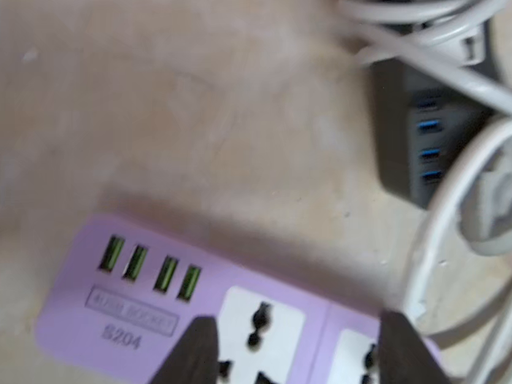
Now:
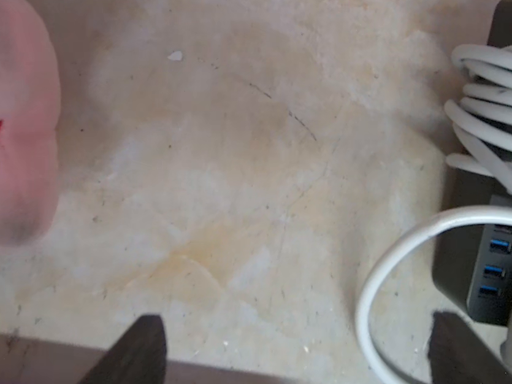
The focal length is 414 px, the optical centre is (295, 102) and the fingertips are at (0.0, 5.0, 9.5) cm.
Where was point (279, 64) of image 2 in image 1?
[151, 24]
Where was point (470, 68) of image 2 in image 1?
out of view
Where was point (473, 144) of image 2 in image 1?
[370, 32]
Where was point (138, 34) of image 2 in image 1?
out of view
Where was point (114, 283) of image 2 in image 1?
[35, 313]
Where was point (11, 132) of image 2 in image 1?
out of view
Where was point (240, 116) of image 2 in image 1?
[123, 93]
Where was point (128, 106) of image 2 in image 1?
out of view
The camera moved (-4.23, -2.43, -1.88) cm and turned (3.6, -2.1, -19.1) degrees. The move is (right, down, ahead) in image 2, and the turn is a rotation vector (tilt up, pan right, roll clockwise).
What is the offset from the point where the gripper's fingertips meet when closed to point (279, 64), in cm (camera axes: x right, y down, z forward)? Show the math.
In image 1: (151, 24)
Lens distortion: small
With the camera's turn undone = (151, 24) rotated by (-3.6, 2.1, 19.1) degrees = (198, 12)
Parallax in x = 198 - 279 = -81 px
Pixels from centre = 198 - 295 = -97 px
Depth = (focal length · move right - pixels from centre · move ahead) / parallax = (414 · (-4.23) - (-97) · (-1.88)) / (-81) = (-1751.22 - 182.36) / (-81) = -1933.58 / (-81) = 23.9 cm
Right of the camera ≈ -0.9 cm
Down from the camera ≈ -2.0 cm
From the fingertips = (right, down, depth) - fingertips = (-0.9, -2.0, 23.9) - (0.0, 5.0, 9.5) = (-0.9, -7.0, 14.4) cm
Is that point where the fingertips would close? no
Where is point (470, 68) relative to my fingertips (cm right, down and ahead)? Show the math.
In image 1: out of view, so can't triangulate
Depth by eye ≈ 21.6 cm
Right of the camera ≈ 9.1 cm
Down from the camera ≈ -1.6 cm
From the fingertips = (right, down, depth) - fingertips = (9.1, -1.6, 21.6) - (0.0, 5.0, 9.5) = (9.1, -6.6, 12.1) cm
Is that point where the fingertips would close? no
